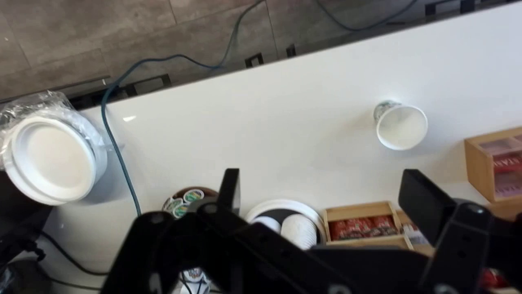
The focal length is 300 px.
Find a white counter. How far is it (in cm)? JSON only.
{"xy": [244, 123], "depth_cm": 71.2}
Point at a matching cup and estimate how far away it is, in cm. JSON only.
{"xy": [401, 126], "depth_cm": 59.3}
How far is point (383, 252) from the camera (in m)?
0.095
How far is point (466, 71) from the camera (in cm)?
59.8
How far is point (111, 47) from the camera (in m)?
1.394
